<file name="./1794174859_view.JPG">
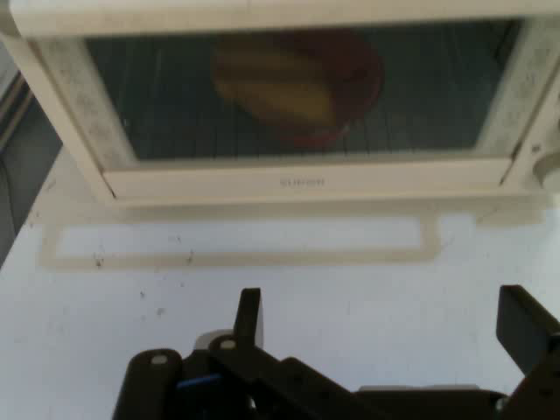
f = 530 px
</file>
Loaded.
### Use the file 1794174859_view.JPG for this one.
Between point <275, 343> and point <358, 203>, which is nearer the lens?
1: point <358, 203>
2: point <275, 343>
2

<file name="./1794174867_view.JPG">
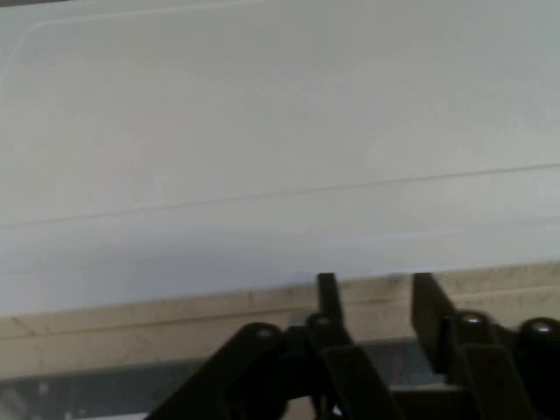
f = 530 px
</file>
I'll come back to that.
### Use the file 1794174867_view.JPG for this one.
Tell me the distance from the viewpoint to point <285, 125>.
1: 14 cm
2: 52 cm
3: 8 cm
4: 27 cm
4

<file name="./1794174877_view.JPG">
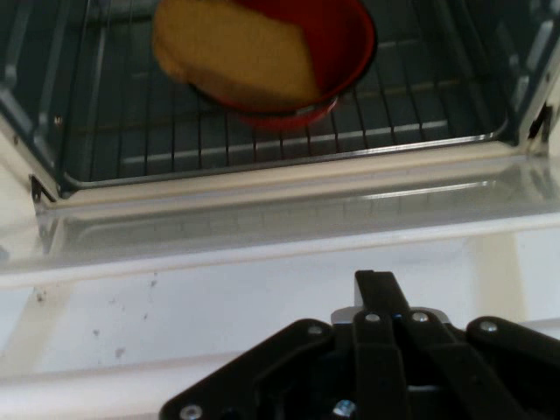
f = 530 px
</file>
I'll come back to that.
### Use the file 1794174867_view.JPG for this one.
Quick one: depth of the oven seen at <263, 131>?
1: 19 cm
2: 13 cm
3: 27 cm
3

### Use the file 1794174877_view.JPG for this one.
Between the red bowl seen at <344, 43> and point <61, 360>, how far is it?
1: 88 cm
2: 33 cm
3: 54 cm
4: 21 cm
2

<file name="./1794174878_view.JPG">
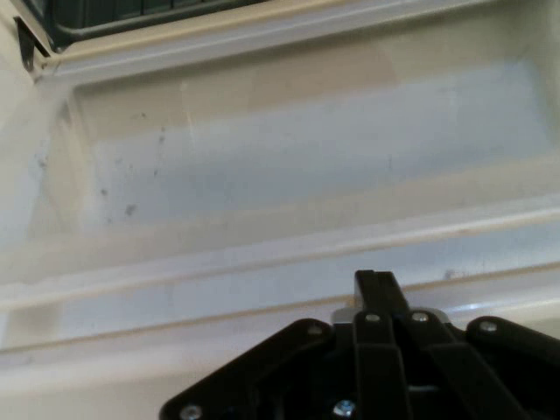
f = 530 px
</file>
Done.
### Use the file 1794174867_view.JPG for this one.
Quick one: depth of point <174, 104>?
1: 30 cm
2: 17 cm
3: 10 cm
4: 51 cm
1

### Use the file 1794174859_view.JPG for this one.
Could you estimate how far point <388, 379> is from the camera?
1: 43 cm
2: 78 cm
1

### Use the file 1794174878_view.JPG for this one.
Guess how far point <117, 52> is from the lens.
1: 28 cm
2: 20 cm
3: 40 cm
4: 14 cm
3

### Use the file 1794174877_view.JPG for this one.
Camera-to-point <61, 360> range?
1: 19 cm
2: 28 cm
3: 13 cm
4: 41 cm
4

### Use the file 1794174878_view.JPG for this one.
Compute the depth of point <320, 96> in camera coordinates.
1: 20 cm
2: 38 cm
2

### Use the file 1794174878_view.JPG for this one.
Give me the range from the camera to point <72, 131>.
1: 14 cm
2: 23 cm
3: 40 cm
3

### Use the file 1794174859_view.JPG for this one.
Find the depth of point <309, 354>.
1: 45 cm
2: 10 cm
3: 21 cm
1

